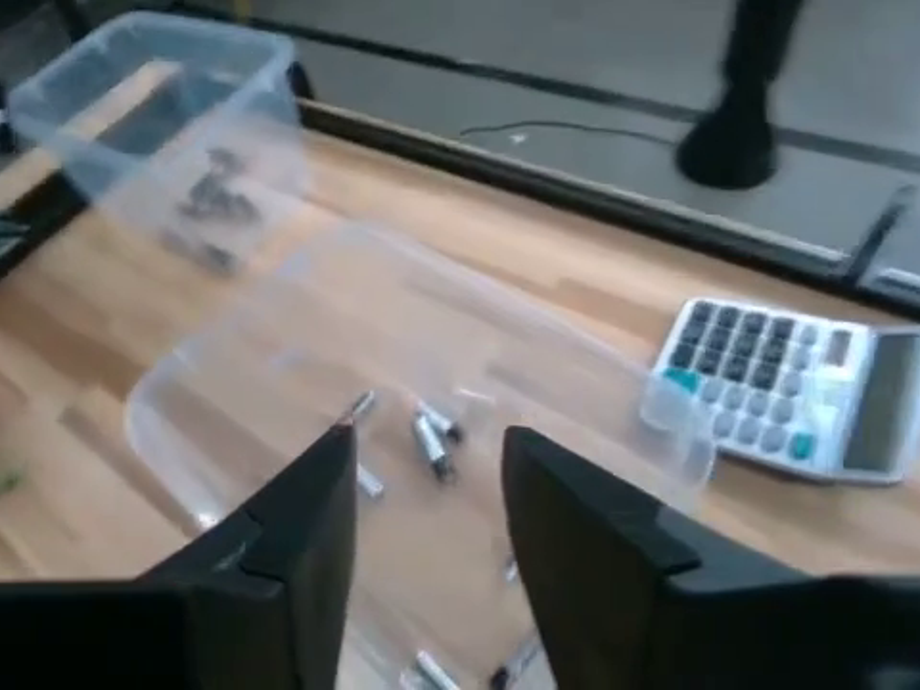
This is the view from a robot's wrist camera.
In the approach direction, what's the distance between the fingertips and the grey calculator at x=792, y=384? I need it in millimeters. 265 millimeters forward.
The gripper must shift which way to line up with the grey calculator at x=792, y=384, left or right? Right, no doubt.
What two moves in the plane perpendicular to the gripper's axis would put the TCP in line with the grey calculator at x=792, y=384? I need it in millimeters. The gripper should go 251 millimeters right and 105 millimeters down.
